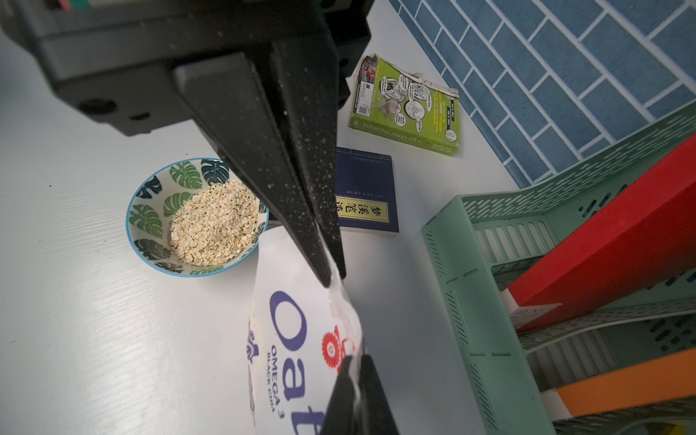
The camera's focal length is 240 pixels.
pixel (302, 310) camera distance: 123mm
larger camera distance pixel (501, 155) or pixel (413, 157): pixel (501, 155)
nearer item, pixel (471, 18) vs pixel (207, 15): pixel (207, 15)
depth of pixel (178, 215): 276mm
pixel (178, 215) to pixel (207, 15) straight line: 267mm
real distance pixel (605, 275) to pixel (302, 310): 263mm
